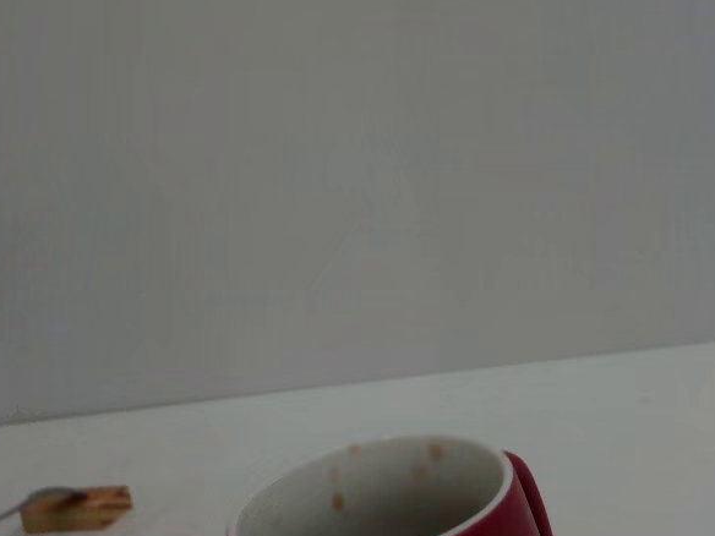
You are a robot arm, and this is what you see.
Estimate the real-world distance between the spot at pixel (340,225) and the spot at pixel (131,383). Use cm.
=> 23.3 cm
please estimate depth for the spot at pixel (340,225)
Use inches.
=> 23.1 in
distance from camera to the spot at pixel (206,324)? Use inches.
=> 24.6 in
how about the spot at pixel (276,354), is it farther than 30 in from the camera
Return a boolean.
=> false
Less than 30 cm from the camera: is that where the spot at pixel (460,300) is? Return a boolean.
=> false
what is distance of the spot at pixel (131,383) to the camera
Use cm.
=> 64.7 cm
